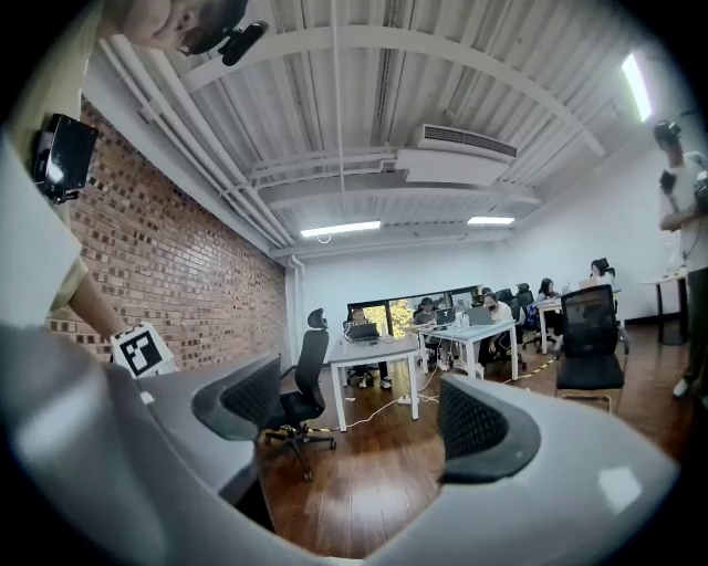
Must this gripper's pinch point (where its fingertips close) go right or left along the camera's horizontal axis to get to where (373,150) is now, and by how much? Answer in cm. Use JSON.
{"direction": "right", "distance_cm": 19.0}

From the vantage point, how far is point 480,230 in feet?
10.818

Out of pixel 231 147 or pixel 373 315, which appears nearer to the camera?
pixel 231 147

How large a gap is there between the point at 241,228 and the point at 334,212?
1566 millimetres

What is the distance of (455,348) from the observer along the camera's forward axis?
2460 mm

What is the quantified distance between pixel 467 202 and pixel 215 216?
4110 millimetres

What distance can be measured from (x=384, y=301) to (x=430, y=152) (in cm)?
298.3

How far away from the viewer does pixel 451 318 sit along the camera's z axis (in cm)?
223.9

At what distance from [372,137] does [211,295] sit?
95.63 inches

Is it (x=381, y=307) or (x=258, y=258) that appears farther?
(x=381, y=307)

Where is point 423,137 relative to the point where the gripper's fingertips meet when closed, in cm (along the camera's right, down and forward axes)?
(63.4, -137.8, 112.9)

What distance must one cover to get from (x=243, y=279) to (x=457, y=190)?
331.9 centimetres

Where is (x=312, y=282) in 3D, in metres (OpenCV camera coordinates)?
(-0.972, 0.091, 3.636)

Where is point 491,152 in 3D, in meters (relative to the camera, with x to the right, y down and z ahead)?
(1.532, -1.433, 1.304)

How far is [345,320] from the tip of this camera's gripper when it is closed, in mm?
3521

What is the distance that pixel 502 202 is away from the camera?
258.6 cm

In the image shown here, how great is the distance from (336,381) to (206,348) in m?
1.325

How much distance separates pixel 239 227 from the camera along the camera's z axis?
6.604 ft

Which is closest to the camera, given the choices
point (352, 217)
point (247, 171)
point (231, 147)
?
point (231, 147)

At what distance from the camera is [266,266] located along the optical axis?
2.803 m

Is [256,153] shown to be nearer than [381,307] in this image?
Yes

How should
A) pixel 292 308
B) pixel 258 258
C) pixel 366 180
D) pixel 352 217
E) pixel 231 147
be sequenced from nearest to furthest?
pixel 231 147 < pixel 366 180 < pixel 258 258 < pixel 352 217 < pixel 292 308

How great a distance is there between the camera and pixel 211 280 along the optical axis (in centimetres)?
146.7

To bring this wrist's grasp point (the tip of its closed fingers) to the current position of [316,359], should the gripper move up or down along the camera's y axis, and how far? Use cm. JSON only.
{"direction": "down", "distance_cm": 54.4}

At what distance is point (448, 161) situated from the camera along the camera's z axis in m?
1.520

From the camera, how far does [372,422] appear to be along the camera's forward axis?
135.6 centimetres

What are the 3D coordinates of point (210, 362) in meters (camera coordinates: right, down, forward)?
(-1.462, 0.842, 1.259)
